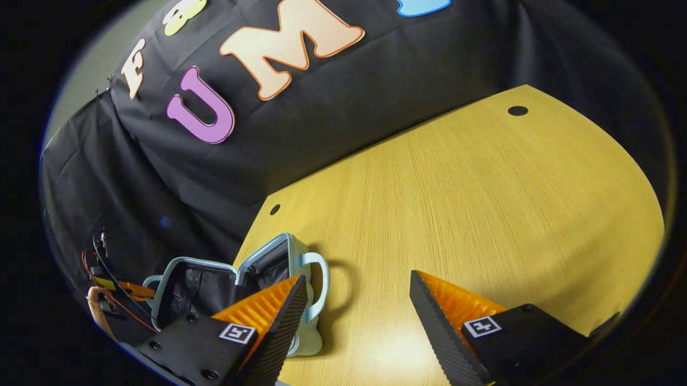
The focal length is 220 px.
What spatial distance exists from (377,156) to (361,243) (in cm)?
32.2

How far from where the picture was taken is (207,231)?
3.039 ft

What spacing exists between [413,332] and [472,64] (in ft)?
2.399

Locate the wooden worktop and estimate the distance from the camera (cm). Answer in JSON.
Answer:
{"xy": [462, 209], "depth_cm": 33.1}

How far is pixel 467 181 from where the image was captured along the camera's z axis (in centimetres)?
36.5

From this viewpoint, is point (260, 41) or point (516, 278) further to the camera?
point (260, 41)

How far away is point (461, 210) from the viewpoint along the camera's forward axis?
331 millimetres

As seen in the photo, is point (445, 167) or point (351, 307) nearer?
point (351, 307)

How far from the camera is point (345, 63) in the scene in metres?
0.481

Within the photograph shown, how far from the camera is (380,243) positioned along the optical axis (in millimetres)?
388

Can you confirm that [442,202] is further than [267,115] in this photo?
No

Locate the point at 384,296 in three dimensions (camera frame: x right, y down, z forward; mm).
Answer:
(62, 188, 299)

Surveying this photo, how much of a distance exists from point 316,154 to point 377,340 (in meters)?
0.618

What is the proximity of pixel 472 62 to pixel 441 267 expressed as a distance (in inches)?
24.41

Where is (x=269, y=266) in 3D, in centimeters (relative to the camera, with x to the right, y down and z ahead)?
(-18.4, 20.6, 47.8)

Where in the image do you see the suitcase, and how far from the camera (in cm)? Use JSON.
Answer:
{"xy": [244, 288], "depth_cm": 43.5}

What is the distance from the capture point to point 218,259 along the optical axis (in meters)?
0.921

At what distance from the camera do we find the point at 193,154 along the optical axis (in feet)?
2.303

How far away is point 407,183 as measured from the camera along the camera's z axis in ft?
1.526
